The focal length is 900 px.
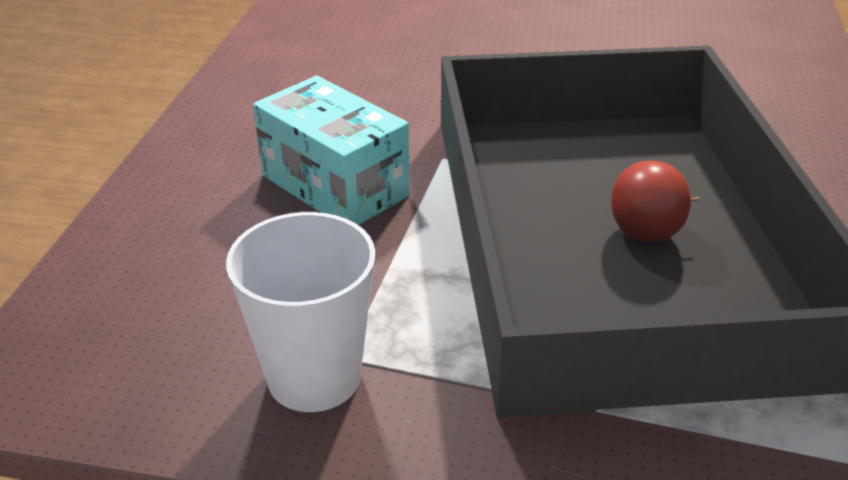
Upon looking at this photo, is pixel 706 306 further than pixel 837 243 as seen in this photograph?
Yes

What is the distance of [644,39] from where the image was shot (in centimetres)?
105.1

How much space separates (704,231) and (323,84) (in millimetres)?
355

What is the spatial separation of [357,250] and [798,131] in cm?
52.1

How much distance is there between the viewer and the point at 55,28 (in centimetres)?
290.8

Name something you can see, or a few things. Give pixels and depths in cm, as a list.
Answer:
- cup (305, 333): 54.5 cm

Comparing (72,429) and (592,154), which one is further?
(592,154)

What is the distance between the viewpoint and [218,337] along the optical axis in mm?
663

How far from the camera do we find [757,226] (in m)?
0.762

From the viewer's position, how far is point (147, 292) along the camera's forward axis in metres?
0.702

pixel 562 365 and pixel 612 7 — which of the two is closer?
pixel 562 365

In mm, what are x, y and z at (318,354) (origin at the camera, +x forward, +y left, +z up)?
(562, 66, -71)

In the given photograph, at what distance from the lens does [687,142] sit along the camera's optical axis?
34.16 inches

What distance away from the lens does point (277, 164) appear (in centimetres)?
80.0

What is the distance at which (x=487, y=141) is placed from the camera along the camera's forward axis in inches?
34.25

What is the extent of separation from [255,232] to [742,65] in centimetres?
64.7

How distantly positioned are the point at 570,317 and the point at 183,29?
250.3cm

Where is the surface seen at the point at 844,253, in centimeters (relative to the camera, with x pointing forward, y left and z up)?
(63.1, -29.3, -0.9)
